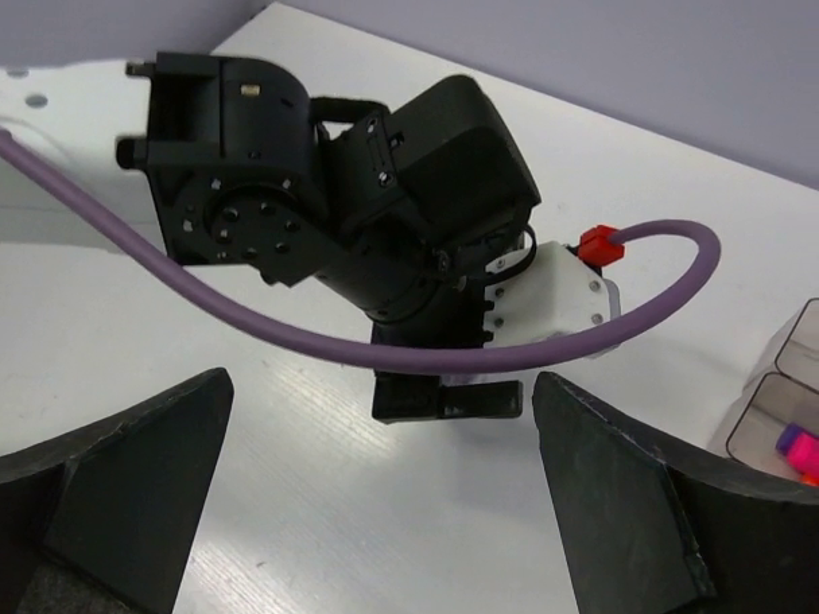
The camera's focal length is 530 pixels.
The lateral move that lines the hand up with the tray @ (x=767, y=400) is 30.2 cm to the right.
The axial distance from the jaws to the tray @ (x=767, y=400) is 14.0 cm.
